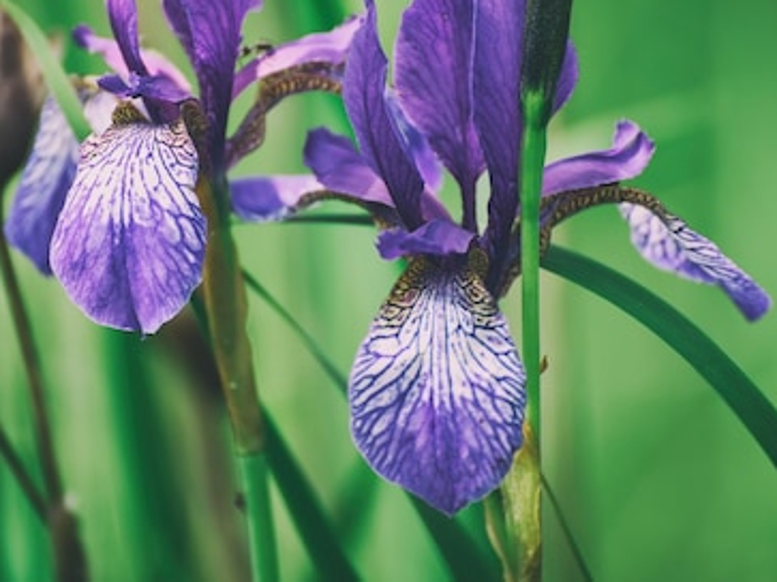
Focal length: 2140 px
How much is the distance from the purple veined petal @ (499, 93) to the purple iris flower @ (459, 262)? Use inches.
0.9
